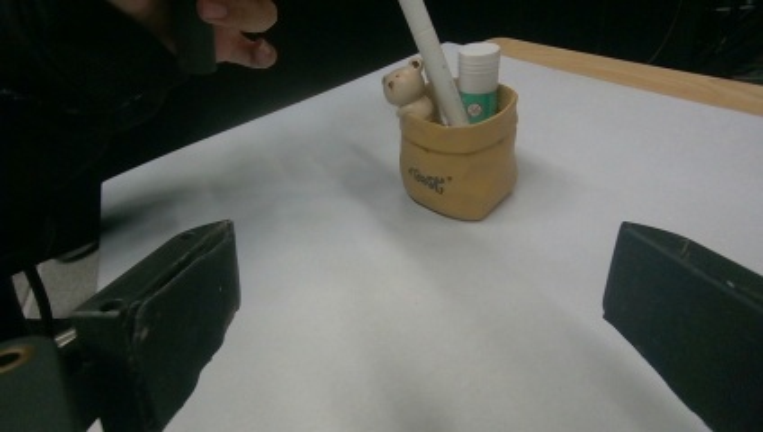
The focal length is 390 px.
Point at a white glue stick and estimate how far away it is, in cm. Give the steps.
Position in the image: (477, 54)
Opposite edges: (459, 83), (497, 83)
Apparent size = 497 − 459 = 38 px
True size ≈ 2.3 cm
Depth = focal length × true size ÷ apparent size = 390 × 2.3 ÷ 38 = 23.6 cm
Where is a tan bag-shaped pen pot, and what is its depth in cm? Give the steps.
Position in the image: (456, 159)
Opposite edges: (402, 152), (513, 152)
Apparent size = 513 − 402 = 111 px
True size ≈ 7.5 cm
Depth = focal length × true size ÷ apparent size = 390 × 7.5 ÷ 111 = 26.4 cm
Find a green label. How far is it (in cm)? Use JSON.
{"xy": [481, 103], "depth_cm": 25.2}
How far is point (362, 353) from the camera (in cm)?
21.4
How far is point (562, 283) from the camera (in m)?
0.223
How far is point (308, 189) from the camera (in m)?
0.351
